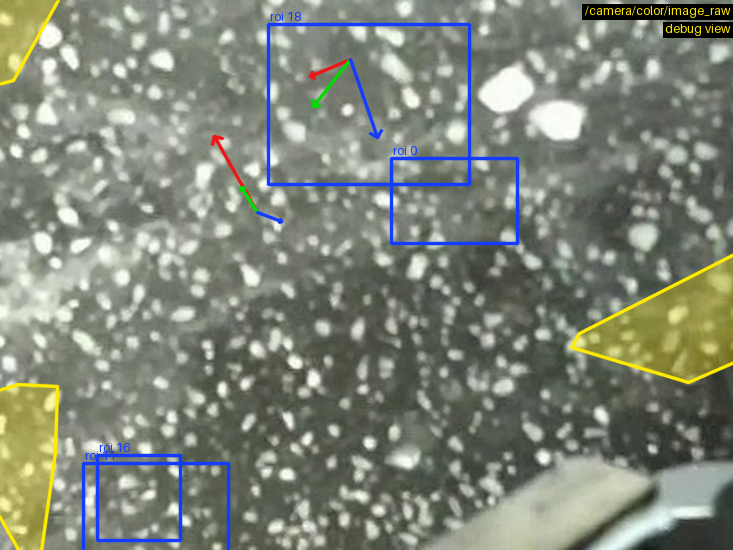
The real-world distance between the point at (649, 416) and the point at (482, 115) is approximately 0.05 metres.
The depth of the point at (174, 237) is 0.18 metres.
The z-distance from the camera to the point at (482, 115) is 0.17 metres.
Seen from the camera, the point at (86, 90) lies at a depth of 0.18 metres.
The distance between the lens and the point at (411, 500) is 0.19 metres.
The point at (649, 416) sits 0.18 metres from the camera.
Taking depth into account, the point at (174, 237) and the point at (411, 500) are 0.05 metres apart.
